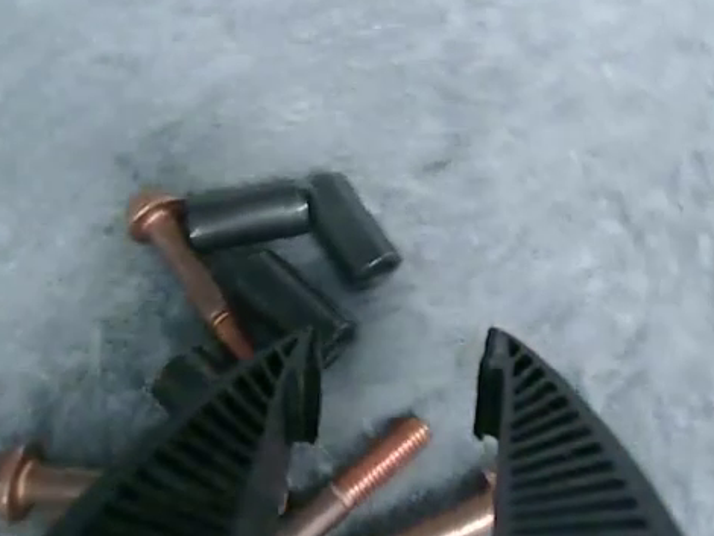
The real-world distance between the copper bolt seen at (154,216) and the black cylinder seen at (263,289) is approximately 41 millimetres.
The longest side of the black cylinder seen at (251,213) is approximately 34 millimetres.
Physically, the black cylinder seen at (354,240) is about 37 millimetres in length.
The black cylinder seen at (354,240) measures 17 millimetres across.
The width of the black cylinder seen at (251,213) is 18 millimetres.
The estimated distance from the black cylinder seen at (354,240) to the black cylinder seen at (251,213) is 31 millimetres.
